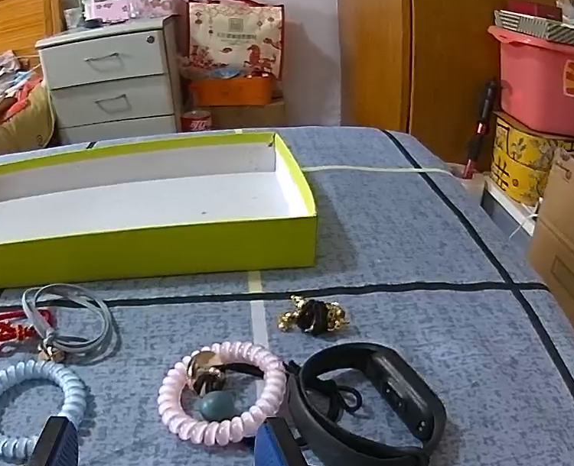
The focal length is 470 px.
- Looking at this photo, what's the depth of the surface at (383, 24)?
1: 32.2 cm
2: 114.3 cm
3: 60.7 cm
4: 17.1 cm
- 2
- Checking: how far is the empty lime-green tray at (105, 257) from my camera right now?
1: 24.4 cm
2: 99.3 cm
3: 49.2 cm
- 1
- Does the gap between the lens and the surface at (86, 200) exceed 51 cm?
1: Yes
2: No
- 2
